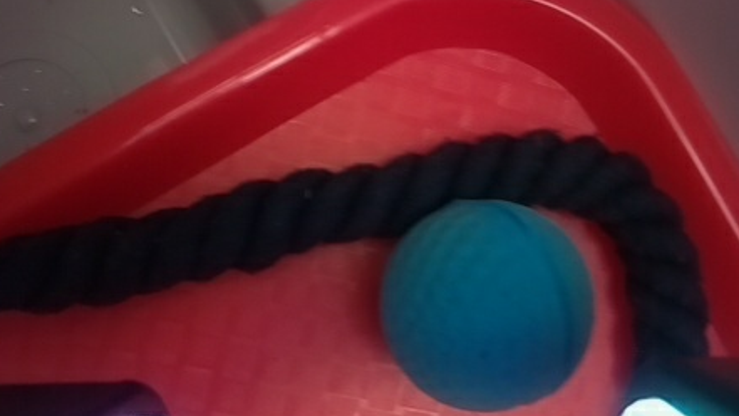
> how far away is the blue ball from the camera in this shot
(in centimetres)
10.0
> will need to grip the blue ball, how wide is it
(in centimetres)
4.0
